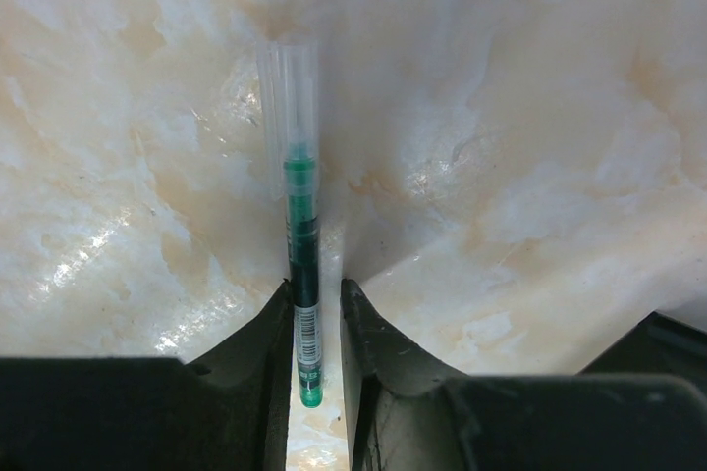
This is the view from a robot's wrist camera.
Q1. How far ahead of the fingertips, along the approach axis, is the green pen seen at (x=287, y=58)?
A1. ~2.4 cm.

Q2. So if I just push forward from here, do I pass within 4.4 cm of the green pen seen at (x=287, y=58)?
A2. No.

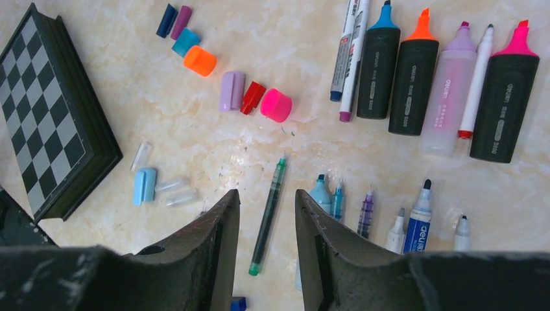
Q3. How far ahead of the fingertips, along the approach axis, is the green pen seen at (x=272, y=203)?
A3. ~5.8 cm.

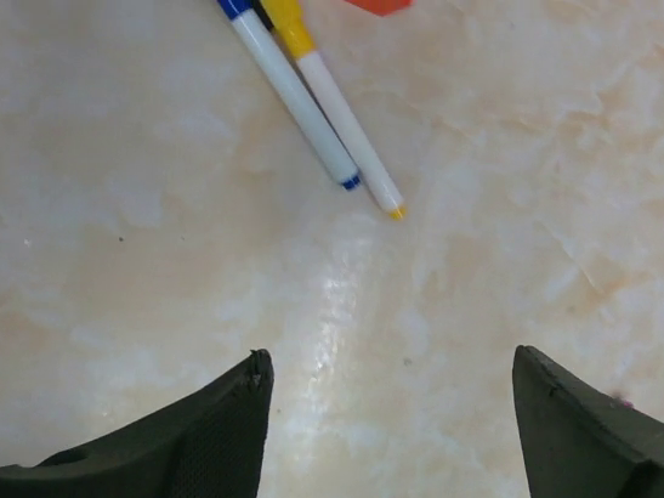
Q4. How far ahead of the fingertips, along the approach axis, is the pen seen at (x=247, y=24)?
A4. ~10.0 cm.

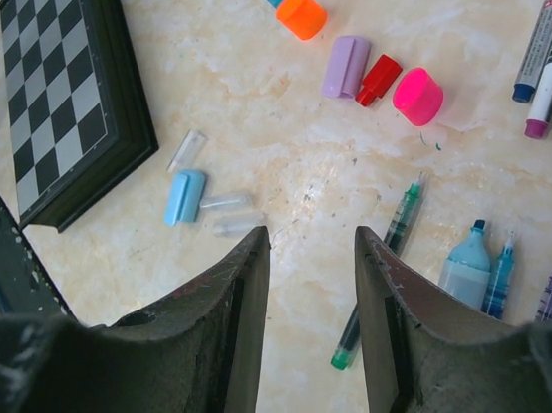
Q5. How far ahead of the fingertips, along the approach axis, is the chessboard seen at (x=82, y=126)?
A5. ~19.9 cm.

